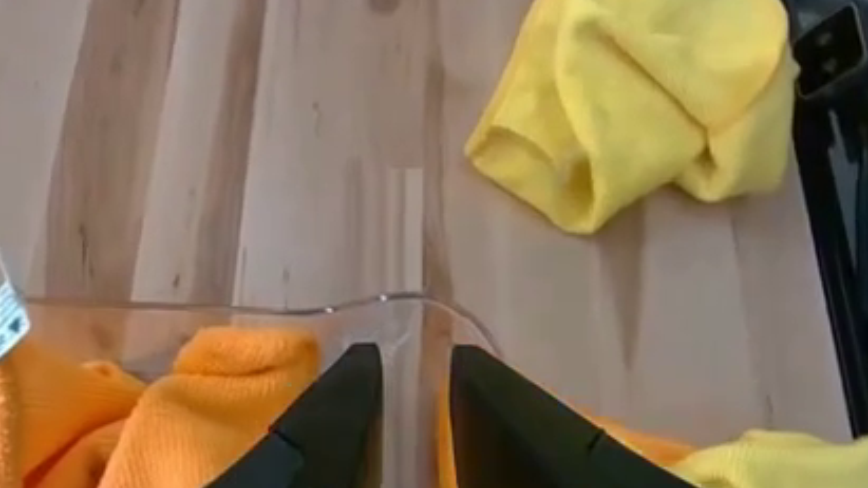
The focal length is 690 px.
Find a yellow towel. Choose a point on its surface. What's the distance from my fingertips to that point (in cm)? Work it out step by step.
Where the fingertips would meet: at (423, 381), depth ≈ 11.0 cm
Yellow towel: at (638, 106), depth ≈ 34.8 cm
Ahead = object depth - fingertip depth = 34.8 - 11.0 = 23.8 cm
Right of the fingertips ≈ 13.2 cm
Down from the fingertips ≈ -9.8 cm
Total distance = √(ahead² + right² + down²) = √(23.8² + 13.2² + (-9.8)²) = 28.9 cm
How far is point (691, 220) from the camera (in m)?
0.37
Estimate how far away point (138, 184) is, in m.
0.32
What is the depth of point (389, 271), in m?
0.33
